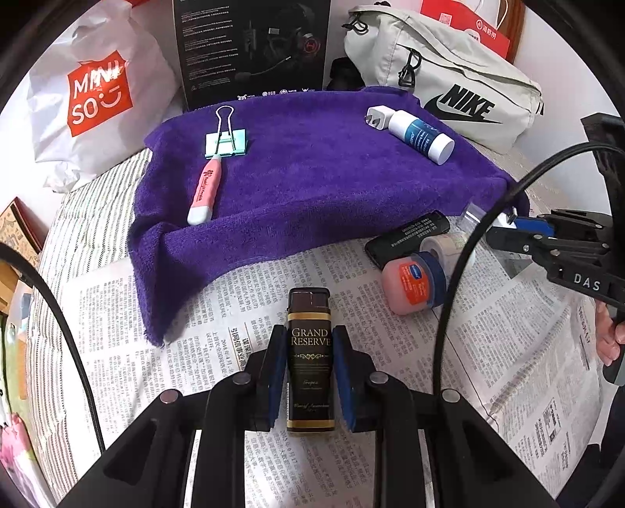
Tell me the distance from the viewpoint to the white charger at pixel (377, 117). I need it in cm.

24.5 centimeters

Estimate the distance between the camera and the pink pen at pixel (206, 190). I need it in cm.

16.5 centimeters

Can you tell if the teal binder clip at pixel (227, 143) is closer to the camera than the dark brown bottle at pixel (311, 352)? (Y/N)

N

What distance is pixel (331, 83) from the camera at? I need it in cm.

33.3 centimeters

